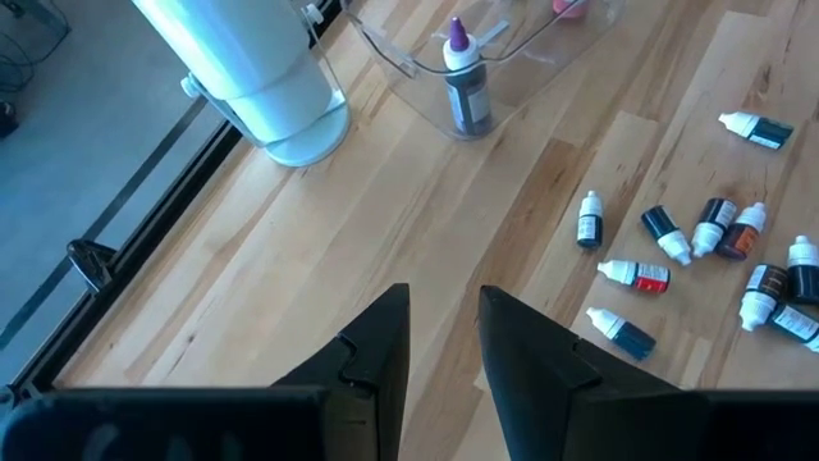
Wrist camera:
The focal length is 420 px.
Prompt: If I nudge the white cap at (797,254) horizontally to decrease its separation from the gripper, does it move left or right?
Response: left

Prompt: Suppose the purple-tipped bottle at (462,53) got nudged directly away from the white cap at (797,254). Would it move to the right or left in the image?
Response: left

